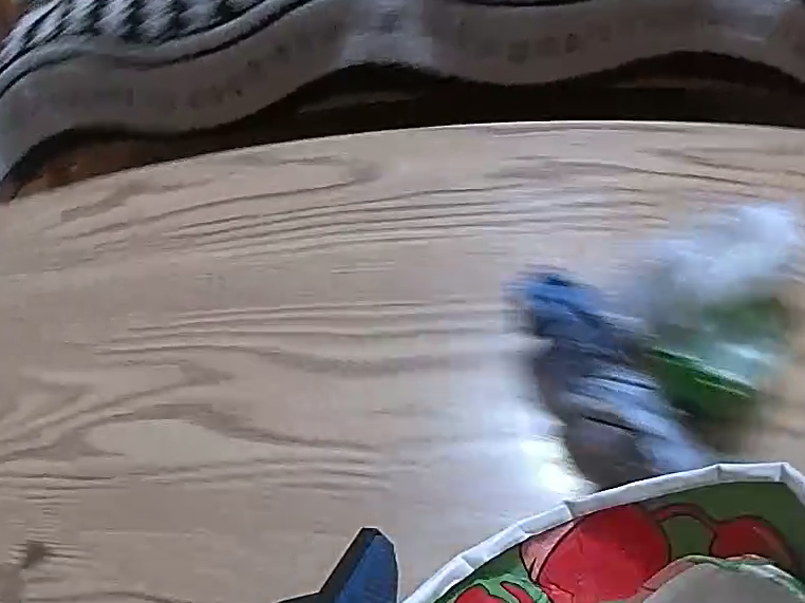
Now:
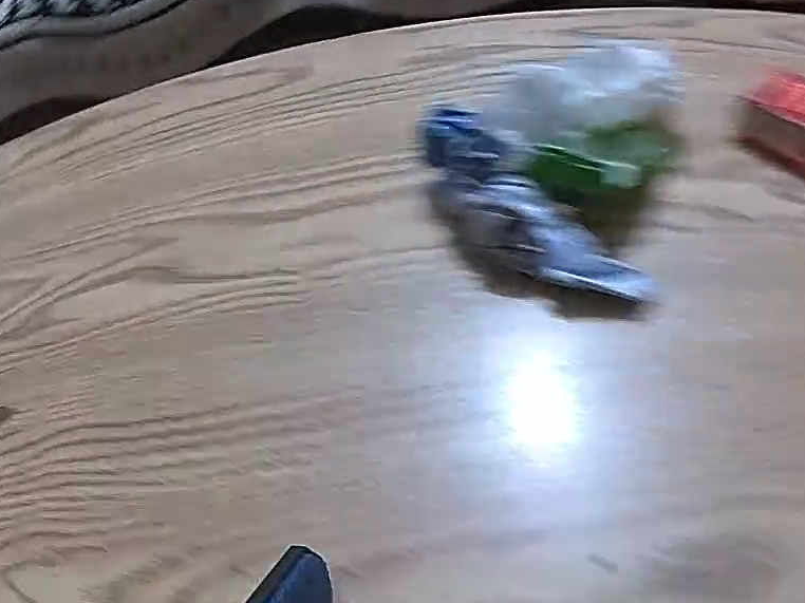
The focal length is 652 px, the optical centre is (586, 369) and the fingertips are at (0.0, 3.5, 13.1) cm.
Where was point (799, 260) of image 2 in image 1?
out of view
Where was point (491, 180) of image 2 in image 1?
[603, 374]
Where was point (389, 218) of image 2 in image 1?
[482, 394]
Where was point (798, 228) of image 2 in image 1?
out of view
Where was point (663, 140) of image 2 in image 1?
[782, 319]
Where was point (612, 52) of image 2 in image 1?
[740, 219]
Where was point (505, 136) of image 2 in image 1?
[623, 325]
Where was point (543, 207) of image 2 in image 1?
[660, 416]
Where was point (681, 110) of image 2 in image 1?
out of view
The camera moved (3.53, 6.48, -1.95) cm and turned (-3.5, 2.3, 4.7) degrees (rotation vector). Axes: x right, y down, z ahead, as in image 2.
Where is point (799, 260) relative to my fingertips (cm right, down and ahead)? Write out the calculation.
Match in image 1: out of view, so can't triangulate
Depth by eye ≈ 26.8 cm
Right of the camera ≈ 9.2 cm
Down from the camera ≈ -4.7 cm
From the fingertips = (right, down, depth) − fingertips = (9.2, -4.7, 26.8) − (0.0, 3.5, 13.1) = (9.2, -8.2, 13.7) cm
Would closing now pinch that exact spot? no
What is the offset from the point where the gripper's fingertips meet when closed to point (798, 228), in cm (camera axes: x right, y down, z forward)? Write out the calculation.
Match in image 1: out of view, so can't triangulate
Depth by eye ≈ 27.9 cm
Right of the camera ≈ 9.6 cm
Down from the camera ≈ -6.3 cm
From the fingertips = (right, down, depth) − fingertips = (9.6, -6.3, 27.9) − (0.0, 3.5, 13.1) = (9.6, -9.8, 14.8) cm
Would closing now pinch that exact spot? no
